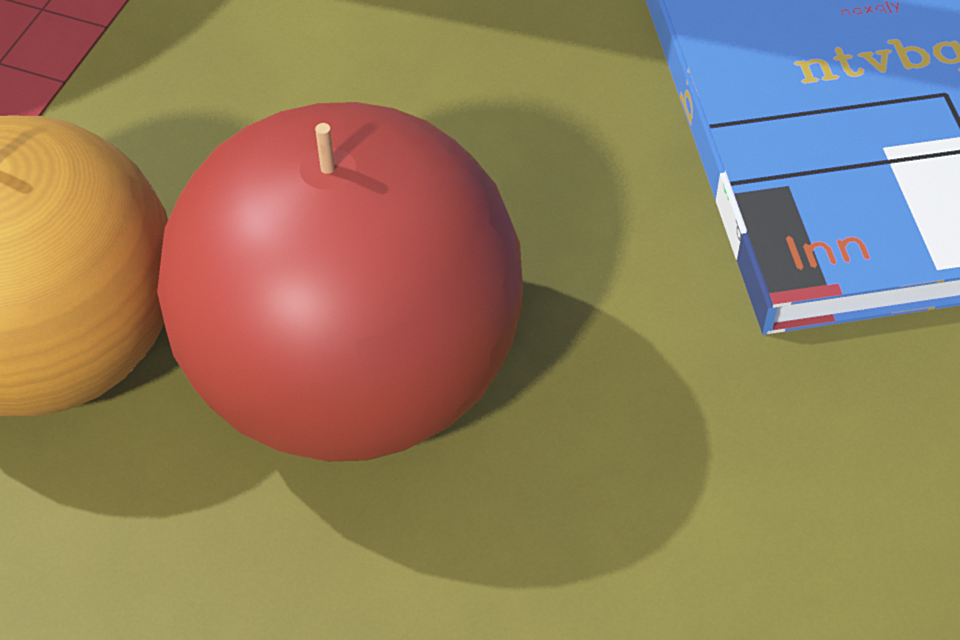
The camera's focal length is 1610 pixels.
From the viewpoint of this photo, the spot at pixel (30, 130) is 30.7 centimetres away.
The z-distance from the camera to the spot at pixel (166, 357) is 34.0 centimetres.
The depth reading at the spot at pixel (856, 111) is 36.7 centimetres.
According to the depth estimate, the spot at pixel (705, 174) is 36.9 centimetres from the camera.
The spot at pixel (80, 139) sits 30.9 centimetres from the camera.
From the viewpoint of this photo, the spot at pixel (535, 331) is 34.3 centimetres away.
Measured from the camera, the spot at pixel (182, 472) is 32.3 centimetres away.
